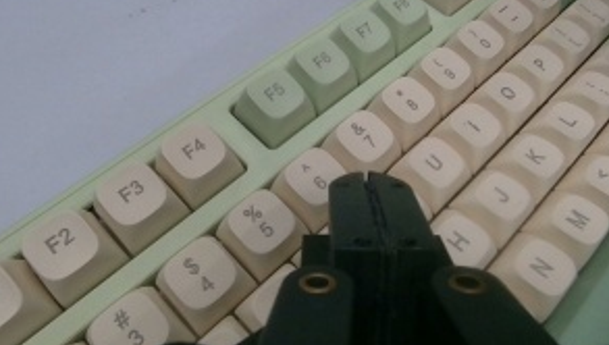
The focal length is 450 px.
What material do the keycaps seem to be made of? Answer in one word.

Plastic

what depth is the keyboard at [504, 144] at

approximately 5.4 inches

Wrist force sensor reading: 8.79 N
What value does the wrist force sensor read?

The wrist force sensor reads 8.79 N.

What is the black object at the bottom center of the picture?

A robot gripper

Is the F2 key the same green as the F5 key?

No, it's cream.

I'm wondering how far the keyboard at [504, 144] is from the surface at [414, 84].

approximately 1.3 inches

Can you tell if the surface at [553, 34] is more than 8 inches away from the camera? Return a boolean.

false

